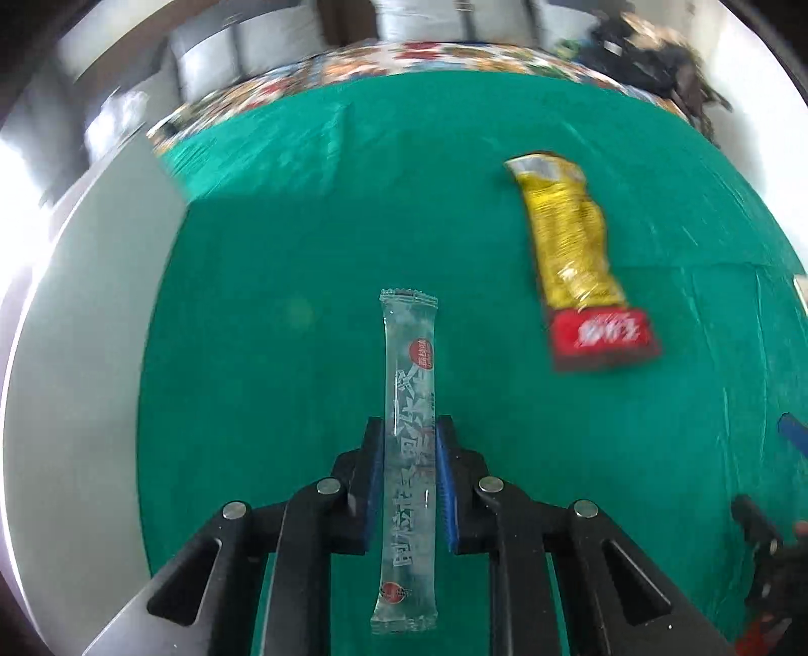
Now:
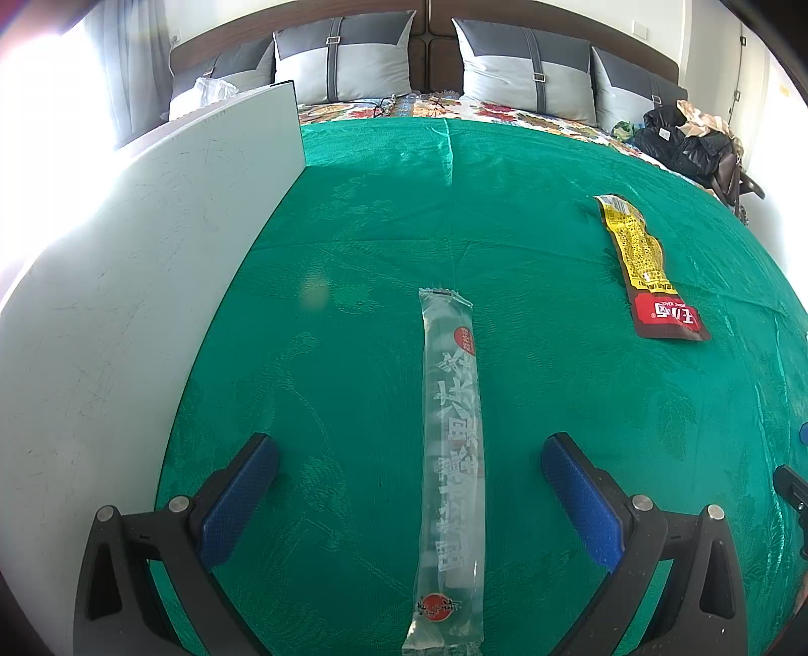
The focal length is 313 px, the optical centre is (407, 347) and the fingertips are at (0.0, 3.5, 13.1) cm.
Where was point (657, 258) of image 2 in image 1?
[594, 244]
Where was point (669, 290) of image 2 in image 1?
[604, 298]
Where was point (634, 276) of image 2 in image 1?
[555, 287]
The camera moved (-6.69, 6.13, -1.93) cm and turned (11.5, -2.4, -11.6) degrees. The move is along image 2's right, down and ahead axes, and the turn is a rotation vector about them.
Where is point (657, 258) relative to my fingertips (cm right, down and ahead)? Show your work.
In image 1: (594, 244)
Lens distortion: too large to triangulate
Estimated depth ~ 17.1 cm
Right of the camera ~ 18.7 cm
Down from the camera ~ -6.7 cm
Offset = (right, down, depth) - fingertips = (18.7, -6.7, 17.1) - (0.0, 3.5, 13.1) = (18.7, -10.2, 4.0) cm
Between the fingers? no
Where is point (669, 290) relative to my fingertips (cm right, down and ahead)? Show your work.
In image 1: (604, 298)
Lens distortion: too large to triangulate
Estimated depth ~ 14.9 cm
Right of the camera ~ 17.3 cm
Down from the camera ~ -3.8 cm
Offset = (right, down, depth) - fingertips = (17.3, -3.8, 14.9) - (0.0, 3.5, 13.1) = (17.3, -7.3, 1.8) cm
Between the fingers? no
